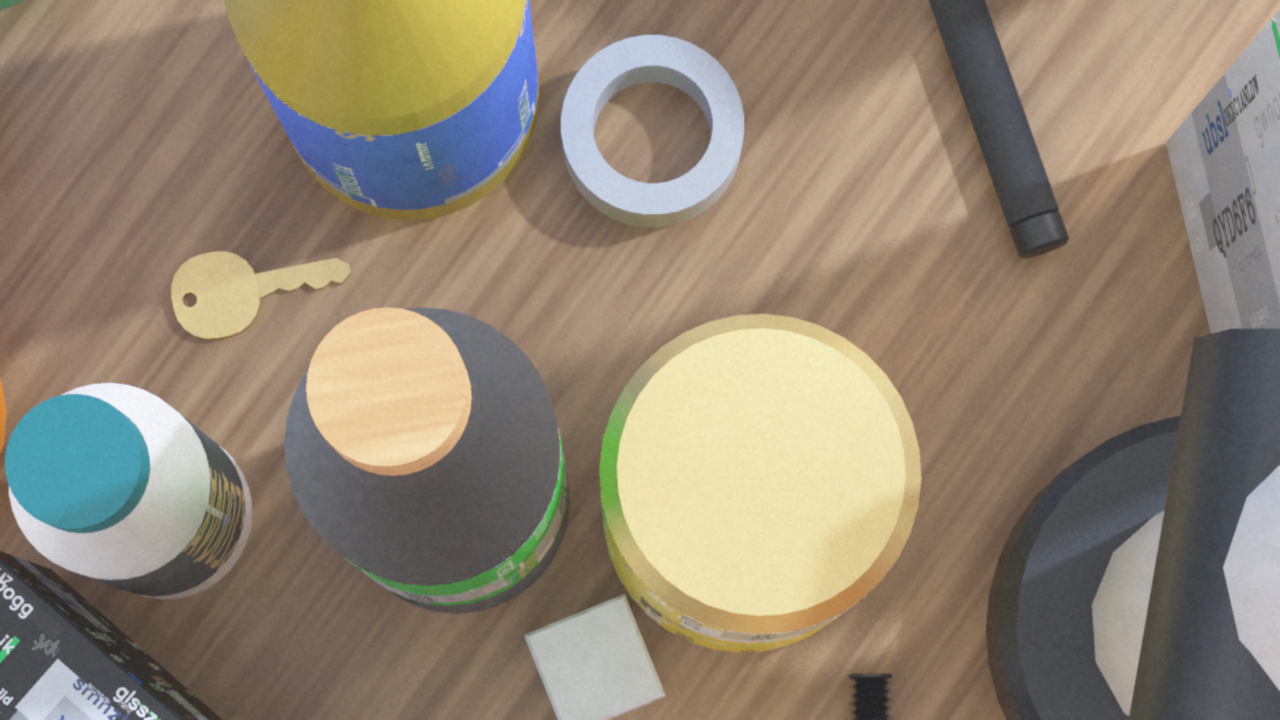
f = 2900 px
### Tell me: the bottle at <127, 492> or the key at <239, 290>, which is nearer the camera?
the bottle

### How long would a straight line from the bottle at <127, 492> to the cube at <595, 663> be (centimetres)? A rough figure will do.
about 15 cm

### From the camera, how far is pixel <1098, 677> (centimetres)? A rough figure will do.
about 73 cm

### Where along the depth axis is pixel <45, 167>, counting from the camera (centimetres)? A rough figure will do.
about 78 cm

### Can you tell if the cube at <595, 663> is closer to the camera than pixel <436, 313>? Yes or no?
no

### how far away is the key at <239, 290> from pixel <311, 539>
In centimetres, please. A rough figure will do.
about 7 cm

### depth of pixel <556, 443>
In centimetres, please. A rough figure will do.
about 63 cm

